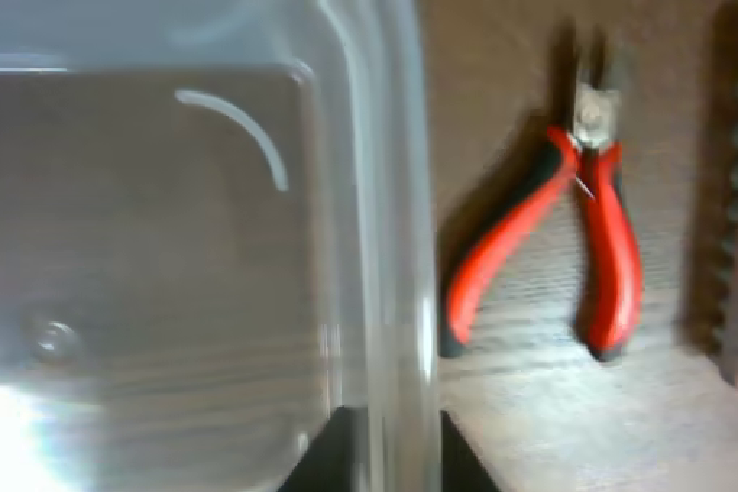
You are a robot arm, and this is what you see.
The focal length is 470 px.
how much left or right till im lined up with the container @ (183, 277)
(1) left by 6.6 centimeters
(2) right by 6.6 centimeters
1

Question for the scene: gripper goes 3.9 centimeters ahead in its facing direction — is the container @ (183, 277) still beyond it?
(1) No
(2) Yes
2

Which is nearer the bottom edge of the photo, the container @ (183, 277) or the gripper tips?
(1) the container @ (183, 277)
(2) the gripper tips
2

